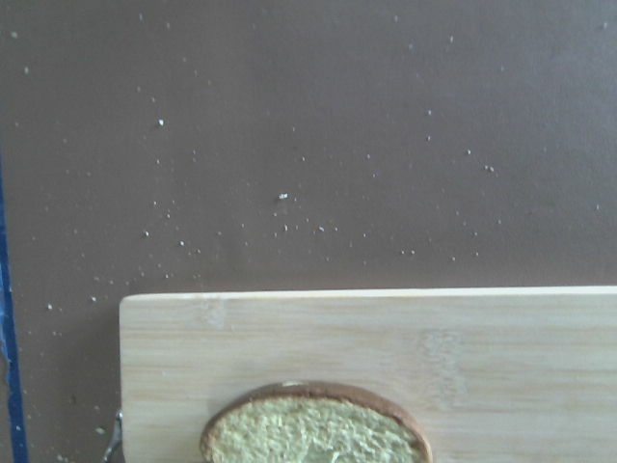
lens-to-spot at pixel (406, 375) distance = 210 mm.
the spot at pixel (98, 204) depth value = 256 mm.
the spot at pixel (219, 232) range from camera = 244 mm.
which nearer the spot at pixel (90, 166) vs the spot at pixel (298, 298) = The spot at pixel (298, 298).
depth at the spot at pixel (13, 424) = 264 mm.
